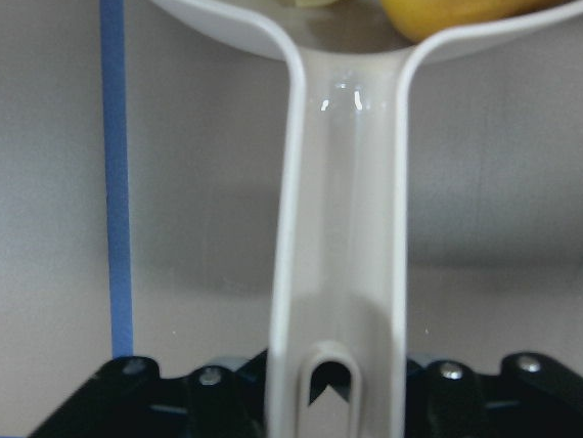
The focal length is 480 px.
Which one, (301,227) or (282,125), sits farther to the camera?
(282,125)

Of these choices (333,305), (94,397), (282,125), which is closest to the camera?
(94,397)

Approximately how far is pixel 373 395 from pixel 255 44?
125mm

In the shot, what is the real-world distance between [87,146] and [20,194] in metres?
0.037

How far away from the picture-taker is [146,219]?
8.27 inches

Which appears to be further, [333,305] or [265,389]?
[333,305]

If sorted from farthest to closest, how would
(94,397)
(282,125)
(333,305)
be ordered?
1. (282,125)
2. (333,305)
3. (94,397)

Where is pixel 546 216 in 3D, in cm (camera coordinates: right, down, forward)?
(11.2, -0.1, 21.0)

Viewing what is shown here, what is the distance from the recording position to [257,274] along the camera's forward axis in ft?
0.701

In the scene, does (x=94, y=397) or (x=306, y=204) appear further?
(x=306, y=204)

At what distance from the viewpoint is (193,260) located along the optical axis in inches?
8.38

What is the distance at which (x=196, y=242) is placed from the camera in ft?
0.694

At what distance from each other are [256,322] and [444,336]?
0.282 feet

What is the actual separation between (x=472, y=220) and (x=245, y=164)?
0.334ft

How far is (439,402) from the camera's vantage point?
9.6 cm

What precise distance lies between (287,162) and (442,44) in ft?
0.209

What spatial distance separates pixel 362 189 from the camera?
5.64 inches

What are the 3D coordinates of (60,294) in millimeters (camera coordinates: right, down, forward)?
(-104, 34, 215)

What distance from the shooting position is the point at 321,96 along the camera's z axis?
148 millimetres

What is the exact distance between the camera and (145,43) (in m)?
0.198

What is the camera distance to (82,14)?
0.197 m

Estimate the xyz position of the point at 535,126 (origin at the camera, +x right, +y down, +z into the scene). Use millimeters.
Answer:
(104, -40, 204)

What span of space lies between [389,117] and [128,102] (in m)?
0.117
